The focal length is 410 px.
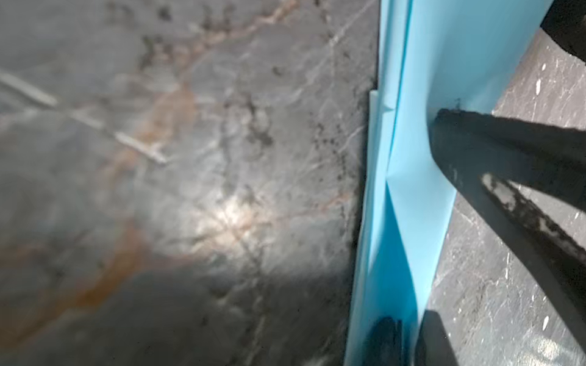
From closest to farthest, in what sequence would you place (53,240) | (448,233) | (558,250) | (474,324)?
(53,240)
(558,250)
(448,233)
(474,324)

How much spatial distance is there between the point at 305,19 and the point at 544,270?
0.07 meters

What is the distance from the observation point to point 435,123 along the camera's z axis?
0.284ft

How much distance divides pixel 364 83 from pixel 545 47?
0.09m

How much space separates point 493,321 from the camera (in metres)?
0.15

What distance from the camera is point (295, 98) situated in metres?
0.07

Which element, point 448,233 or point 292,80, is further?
point 448,233

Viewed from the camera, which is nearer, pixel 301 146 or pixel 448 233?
pixel 301 146

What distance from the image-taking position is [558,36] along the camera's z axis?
0.11m

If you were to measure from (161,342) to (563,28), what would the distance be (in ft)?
0.42

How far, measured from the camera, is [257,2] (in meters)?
0.06

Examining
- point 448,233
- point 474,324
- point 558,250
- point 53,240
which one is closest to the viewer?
point 53,240

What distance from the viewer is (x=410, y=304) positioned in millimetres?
100

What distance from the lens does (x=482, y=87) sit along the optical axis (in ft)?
0.31

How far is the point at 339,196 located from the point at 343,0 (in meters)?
0.03

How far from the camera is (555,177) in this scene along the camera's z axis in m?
0.06

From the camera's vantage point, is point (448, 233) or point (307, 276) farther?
point (448, 233)

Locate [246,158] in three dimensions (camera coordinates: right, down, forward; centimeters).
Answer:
(-0.6, -0.4, 6.5)

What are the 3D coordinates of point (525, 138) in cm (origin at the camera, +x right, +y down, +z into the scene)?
(4.2, -0.7, 6.7)

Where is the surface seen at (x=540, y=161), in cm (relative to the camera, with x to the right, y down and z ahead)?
(4.3, -0.3, 6.4)

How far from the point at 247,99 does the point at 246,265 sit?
0.080 ft

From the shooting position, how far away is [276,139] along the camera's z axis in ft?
0.22
